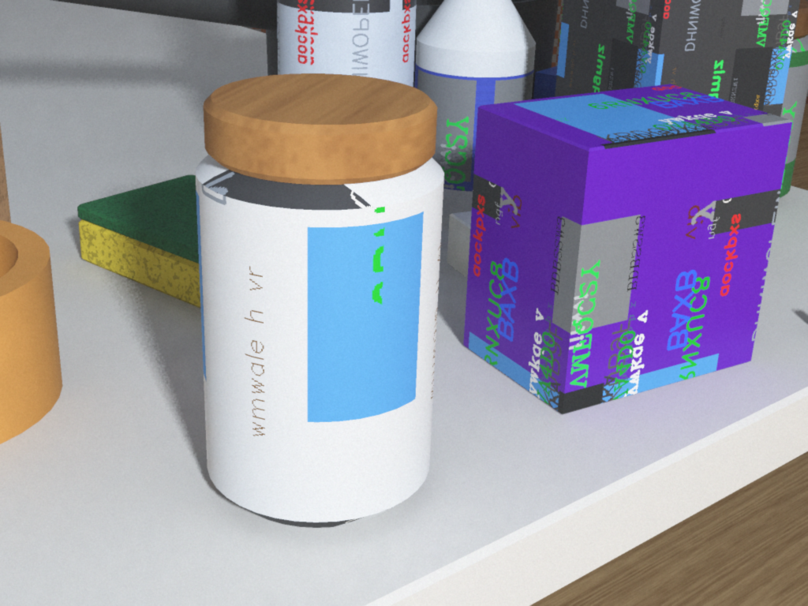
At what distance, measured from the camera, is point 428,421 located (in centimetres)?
32.6

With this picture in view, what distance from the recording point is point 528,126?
0.372 meters

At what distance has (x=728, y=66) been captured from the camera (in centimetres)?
45.1

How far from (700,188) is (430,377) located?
0.123m

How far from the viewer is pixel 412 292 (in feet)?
0.977

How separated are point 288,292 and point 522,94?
29.7 cm

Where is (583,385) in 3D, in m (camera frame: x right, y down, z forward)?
(0.061, 0.028, 0.384)

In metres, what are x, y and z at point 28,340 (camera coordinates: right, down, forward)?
(-0.118, 0.012, 0.357)

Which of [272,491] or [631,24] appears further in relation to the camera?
[631,24]

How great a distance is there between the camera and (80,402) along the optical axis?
0.382 metres

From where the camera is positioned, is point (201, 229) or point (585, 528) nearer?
point (201, 229)

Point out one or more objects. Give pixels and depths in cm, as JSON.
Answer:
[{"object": "box", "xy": [619, 239], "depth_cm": 36.8}]

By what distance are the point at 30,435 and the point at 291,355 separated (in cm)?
11.6

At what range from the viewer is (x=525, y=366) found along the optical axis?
398mm

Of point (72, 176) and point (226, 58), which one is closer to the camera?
point (72, 176)

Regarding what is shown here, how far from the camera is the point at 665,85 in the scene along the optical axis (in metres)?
0.434

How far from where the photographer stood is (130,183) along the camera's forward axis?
601 millimetres

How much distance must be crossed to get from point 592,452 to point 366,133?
143mm
